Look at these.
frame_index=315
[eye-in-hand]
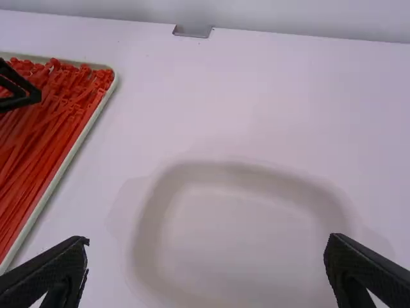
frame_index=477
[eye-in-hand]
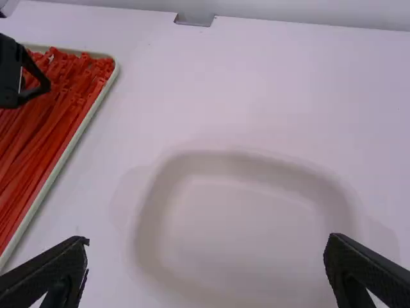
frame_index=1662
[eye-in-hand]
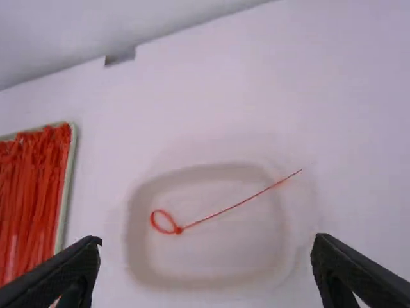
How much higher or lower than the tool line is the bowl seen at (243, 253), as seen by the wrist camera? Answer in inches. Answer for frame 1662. down 5.8 inches
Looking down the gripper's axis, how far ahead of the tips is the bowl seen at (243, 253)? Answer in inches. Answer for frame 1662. 5.4 inches
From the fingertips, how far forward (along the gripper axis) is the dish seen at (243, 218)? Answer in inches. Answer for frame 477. 5.1 inches
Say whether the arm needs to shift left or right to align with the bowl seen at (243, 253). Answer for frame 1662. right
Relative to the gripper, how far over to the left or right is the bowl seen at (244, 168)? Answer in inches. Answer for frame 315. right 1.5 inches
